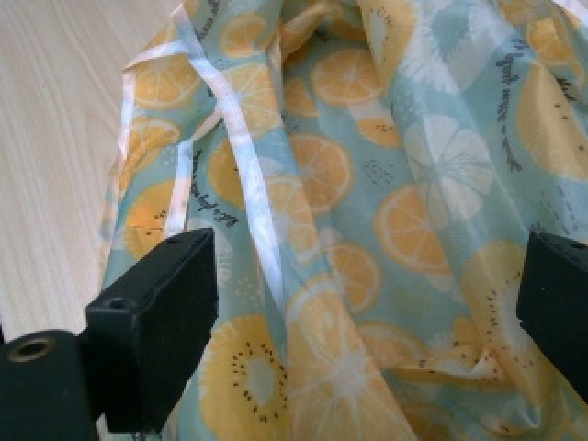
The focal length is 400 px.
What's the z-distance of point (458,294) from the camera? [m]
That's 0.168 metres.

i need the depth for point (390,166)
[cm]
That's 20.5 centimetres.

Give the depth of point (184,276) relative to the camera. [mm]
I'd say 80 millimetres.

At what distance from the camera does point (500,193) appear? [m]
It's 0.129 metres away.

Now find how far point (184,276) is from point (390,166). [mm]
Roughly 149 millimetres in a straight line.

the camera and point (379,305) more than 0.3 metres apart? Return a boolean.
false

